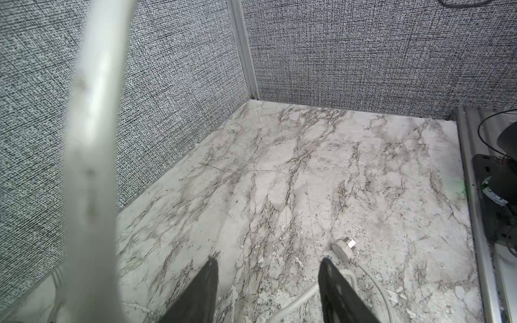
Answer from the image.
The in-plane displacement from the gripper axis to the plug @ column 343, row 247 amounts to 12.6 centimeters to the right and 15.1 centimeters down.
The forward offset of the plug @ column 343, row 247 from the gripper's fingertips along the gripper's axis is 13.9 centimeters.
